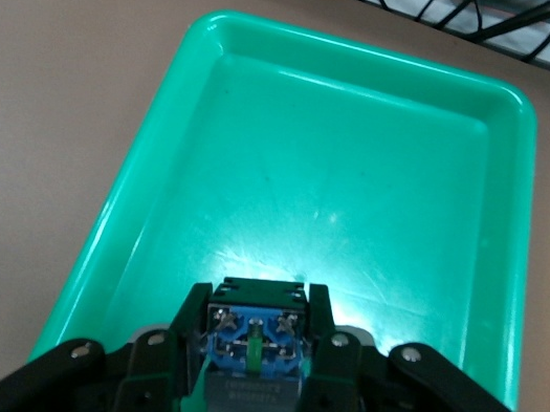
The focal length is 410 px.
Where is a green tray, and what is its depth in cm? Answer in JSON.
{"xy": [299, 154], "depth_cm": 28.6}
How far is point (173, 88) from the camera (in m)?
0.277
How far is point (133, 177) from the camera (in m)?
0.253
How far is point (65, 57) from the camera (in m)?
0.310
